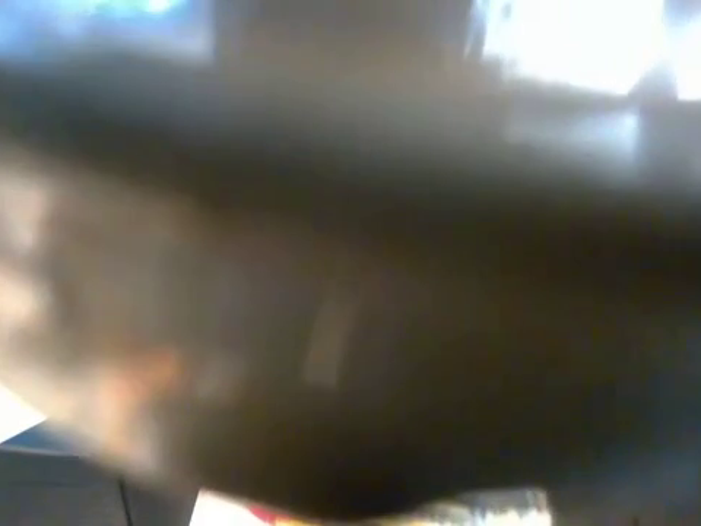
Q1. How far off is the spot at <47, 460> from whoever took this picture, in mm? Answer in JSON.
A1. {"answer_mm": 42}

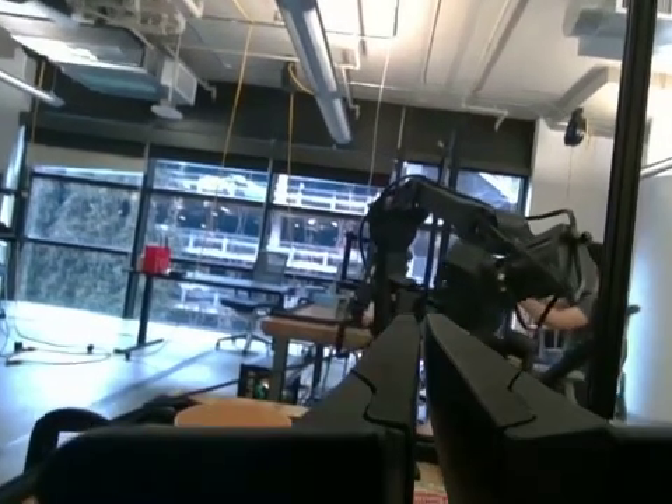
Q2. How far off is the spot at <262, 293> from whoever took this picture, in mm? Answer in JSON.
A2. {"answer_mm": 4776}

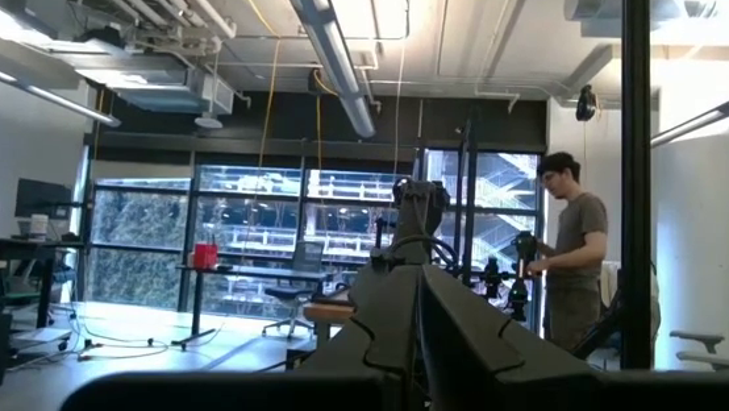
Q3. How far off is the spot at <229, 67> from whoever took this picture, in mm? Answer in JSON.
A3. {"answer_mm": 4711}

